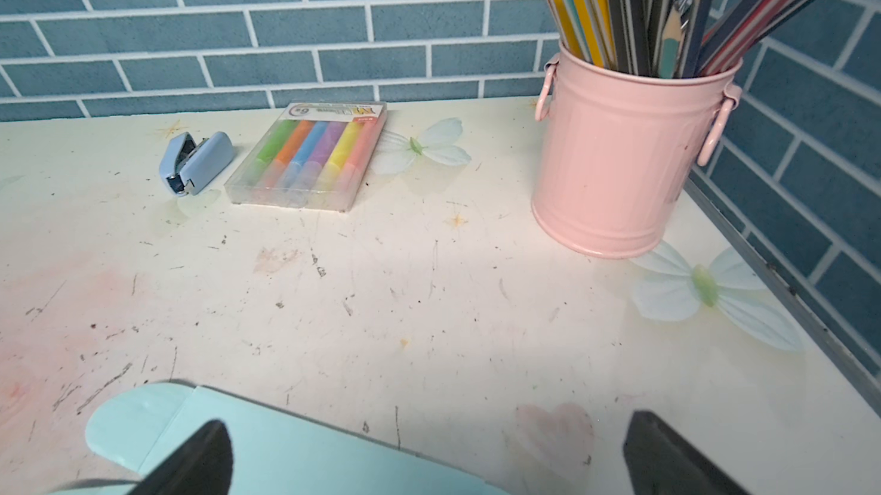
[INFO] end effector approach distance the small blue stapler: 249 millimetres.
